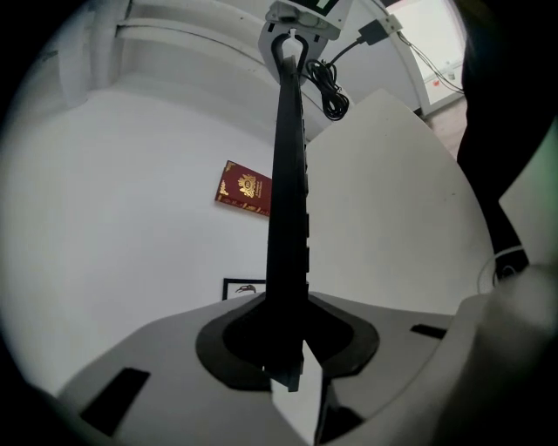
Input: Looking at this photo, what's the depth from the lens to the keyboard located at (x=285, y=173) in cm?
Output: The depth is 9.5 cm.
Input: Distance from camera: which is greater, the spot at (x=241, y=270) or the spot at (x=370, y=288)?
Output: The spot at (x=241, y=270) is farther.
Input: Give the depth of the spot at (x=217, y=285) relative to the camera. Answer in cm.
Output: Its depth is about 36.6 cm.
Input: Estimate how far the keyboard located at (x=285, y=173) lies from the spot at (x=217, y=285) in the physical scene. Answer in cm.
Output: The distance is about 40.6 cm.
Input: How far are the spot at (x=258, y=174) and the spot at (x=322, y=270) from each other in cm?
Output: It comes to 44.6 cm.
